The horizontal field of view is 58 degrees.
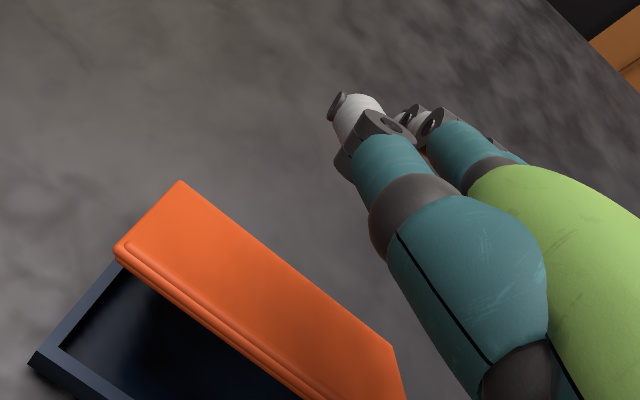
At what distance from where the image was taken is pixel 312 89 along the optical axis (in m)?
0.388

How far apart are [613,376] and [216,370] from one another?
21.2cm

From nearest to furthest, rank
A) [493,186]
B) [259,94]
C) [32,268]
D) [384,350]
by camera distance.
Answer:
[493,186], [32,268], [384,350], [259,94]

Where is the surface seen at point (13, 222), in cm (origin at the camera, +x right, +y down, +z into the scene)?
(-13.0, 1.0, 24.8)

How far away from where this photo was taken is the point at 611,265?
9.3 centimetres

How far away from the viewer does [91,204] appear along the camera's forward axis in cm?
27.0

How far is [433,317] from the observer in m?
0.107

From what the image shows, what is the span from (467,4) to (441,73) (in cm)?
12.3

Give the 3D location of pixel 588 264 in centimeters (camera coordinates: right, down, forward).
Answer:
(4.3, 1.0, 9.4)

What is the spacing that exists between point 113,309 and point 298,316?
82 millimetres

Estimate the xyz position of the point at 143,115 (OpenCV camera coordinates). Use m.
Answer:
(-0.093, -0.045, 0.307)

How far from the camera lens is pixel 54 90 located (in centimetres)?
28.5

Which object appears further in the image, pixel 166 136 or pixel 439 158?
pixel 166 136

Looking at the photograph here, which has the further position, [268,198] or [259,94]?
[259,94]

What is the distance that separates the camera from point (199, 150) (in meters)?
0.316

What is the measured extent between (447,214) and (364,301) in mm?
224

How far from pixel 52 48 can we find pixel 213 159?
0.320ft

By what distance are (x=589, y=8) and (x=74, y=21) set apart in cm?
75.4

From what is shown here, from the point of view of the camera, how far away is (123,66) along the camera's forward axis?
31.4cm

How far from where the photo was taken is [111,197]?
27.7cm

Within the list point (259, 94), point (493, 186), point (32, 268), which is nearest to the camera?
point (493, 186)

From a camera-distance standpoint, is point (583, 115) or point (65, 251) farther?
point (583, 115)

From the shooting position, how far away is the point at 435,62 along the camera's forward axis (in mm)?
485
